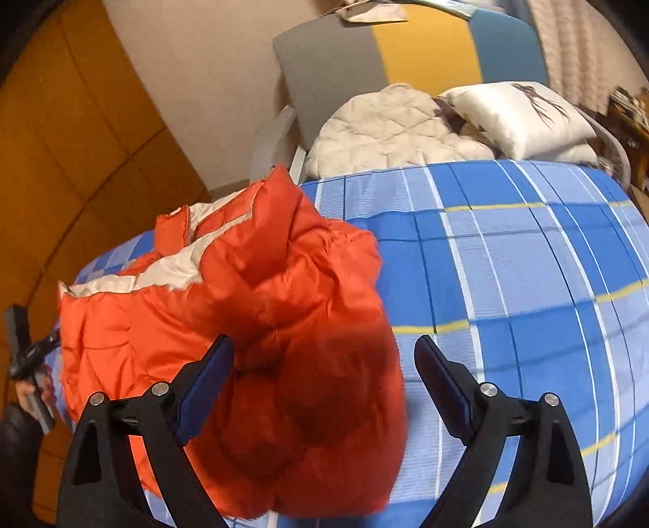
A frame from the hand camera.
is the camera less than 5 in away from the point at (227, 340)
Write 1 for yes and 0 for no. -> 1
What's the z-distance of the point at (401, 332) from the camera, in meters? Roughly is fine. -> 0.22 m
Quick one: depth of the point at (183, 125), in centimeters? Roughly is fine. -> 121 cm
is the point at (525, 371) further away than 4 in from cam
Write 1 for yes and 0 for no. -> 1
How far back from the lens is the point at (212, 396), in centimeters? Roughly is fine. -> 8 cm
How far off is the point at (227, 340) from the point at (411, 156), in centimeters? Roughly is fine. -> 60 cm
